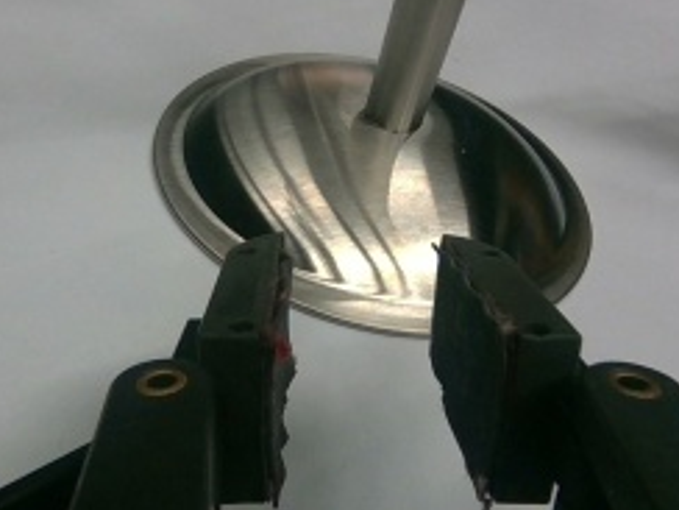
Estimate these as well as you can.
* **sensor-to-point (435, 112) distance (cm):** 23
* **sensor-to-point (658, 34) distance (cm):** 37
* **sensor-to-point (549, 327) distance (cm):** 8
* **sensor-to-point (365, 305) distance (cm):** 16
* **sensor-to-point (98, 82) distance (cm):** 21
